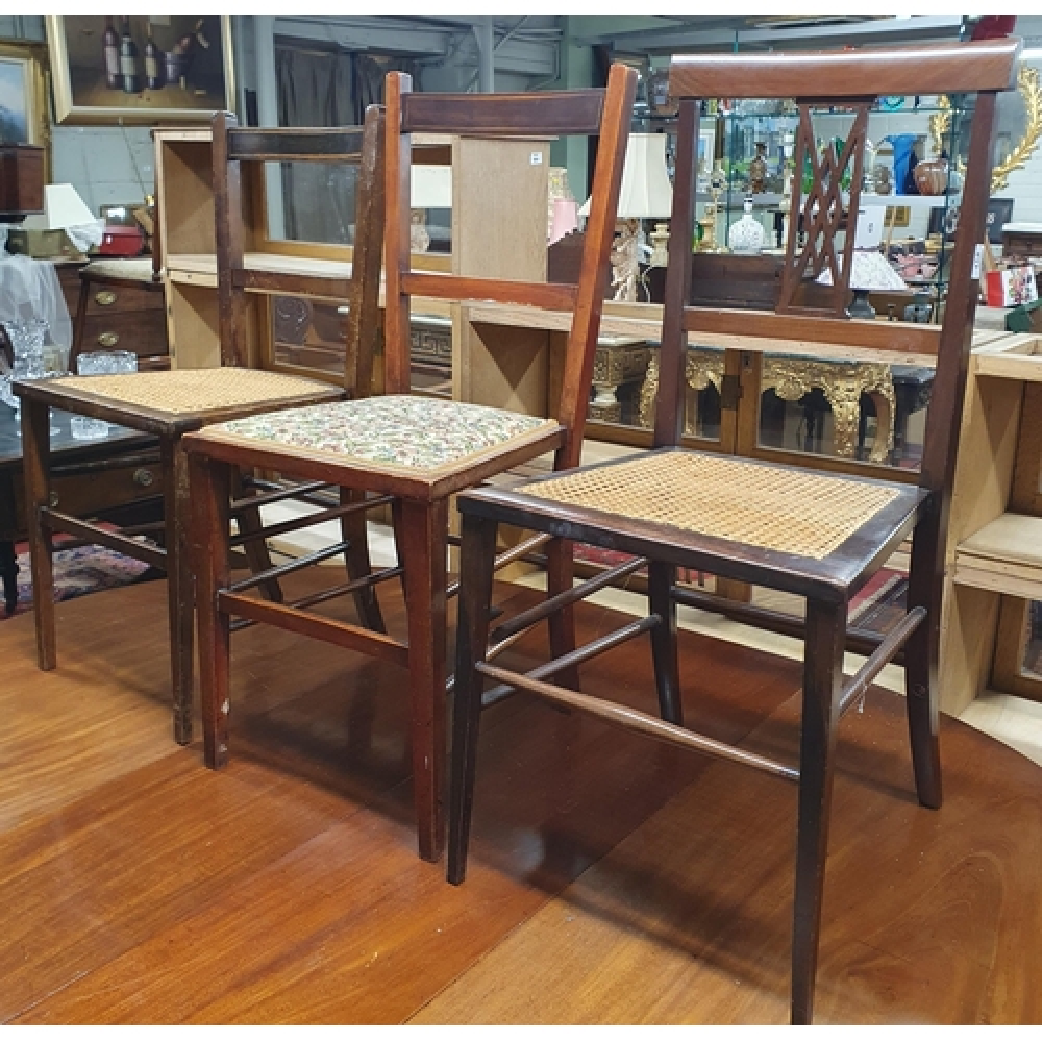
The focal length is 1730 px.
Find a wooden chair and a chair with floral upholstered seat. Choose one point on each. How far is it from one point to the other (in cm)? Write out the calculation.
Wooden chair: at (740, 490), depth ~ 197.2 cm
Chair with floral upholstered seat: at (417, 422), depth ~ 213.9 cm
Offset across the image ~ 38.9 cm
Depth offset = 213.9 - 197.2 = 16.7 cm
Straight-line distance = sqrt(offset across the image**2 + depth offset**2) = sqrt(38.9**2 + 16.7**2) = 42.3 cm
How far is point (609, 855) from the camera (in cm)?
204.4
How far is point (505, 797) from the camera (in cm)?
214.5
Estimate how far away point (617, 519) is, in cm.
188.0
